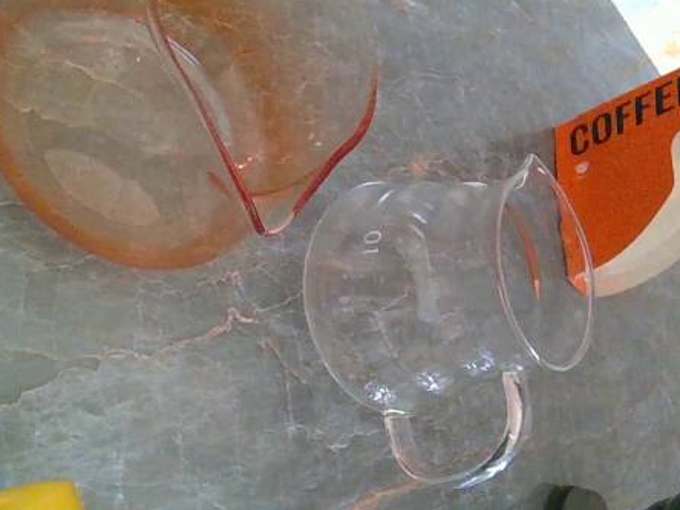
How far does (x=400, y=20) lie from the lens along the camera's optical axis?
35.4 cm

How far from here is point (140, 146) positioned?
224mm

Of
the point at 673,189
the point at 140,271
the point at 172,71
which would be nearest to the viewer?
the point at 172,71

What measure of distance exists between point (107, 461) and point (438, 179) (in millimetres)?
234

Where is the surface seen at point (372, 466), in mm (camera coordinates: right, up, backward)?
(15, -98, -274)

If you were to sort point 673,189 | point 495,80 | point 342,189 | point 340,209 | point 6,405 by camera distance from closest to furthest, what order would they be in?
point 6,405 → point 340,209 → point 342,189 → point 673,189 → point 495,80

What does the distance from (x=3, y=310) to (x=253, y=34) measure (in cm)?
14.8

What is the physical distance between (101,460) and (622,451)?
1.381 ft

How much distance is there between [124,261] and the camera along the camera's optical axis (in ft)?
0.679

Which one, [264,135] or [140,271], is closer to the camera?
[140,271]

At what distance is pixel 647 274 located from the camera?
16.77 inches

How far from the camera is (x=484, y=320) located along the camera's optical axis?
210 millimetres

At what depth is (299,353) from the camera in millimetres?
257

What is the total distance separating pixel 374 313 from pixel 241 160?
0.084m

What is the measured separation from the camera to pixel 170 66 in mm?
138

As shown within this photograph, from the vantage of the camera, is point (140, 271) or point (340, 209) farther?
point (340, 209)

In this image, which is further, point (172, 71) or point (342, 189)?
point (342, 189)

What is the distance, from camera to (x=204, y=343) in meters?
0.227

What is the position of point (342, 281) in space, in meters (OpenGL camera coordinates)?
(0.001, -0.011, -0.257)

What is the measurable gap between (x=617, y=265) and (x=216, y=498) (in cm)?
32.4

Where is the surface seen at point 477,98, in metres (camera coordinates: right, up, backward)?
(0.091, 0.103, -0.400)

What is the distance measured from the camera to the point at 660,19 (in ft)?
2.159

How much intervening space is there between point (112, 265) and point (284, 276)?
0.074m
